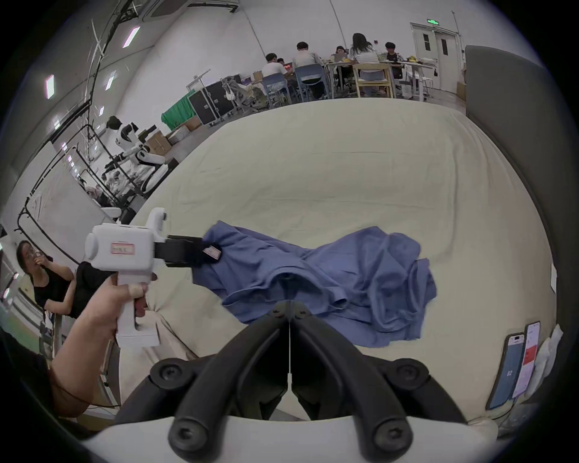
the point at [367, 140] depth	51.3 centimeters.
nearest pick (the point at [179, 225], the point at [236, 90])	The point at [179, 225].
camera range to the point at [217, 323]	29.7 centimeters.
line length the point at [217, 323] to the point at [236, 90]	420.5 centimeters.
